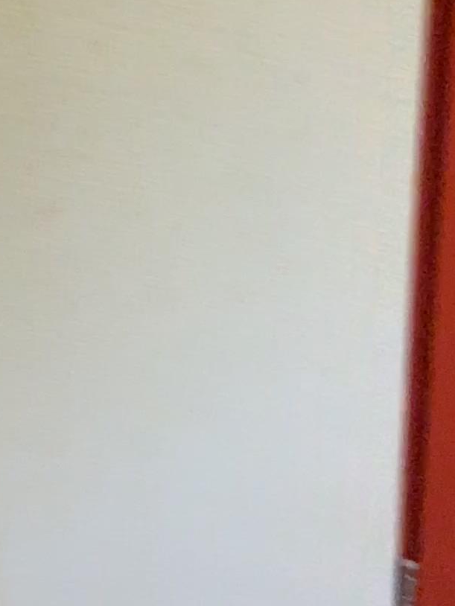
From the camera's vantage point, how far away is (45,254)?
136 cm

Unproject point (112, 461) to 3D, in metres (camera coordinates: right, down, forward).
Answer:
(-0.15, 0.20, 1.51)

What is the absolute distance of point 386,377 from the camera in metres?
1.60

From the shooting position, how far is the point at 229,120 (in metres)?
1.37

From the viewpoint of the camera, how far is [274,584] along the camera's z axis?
1690mm

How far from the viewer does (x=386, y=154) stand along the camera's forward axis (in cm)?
145

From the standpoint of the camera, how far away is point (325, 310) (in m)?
1.52

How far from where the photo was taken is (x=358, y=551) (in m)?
1.72

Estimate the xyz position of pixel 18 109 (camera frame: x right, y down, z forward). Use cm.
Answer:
(-23, -21, 127)

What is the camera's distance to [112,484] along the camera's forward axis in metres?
1.52

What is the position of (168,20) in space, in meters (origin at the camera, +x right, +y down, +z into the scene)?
(-0.06, -0.31, 1.29)

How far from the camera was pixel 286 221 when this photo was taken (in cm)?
145
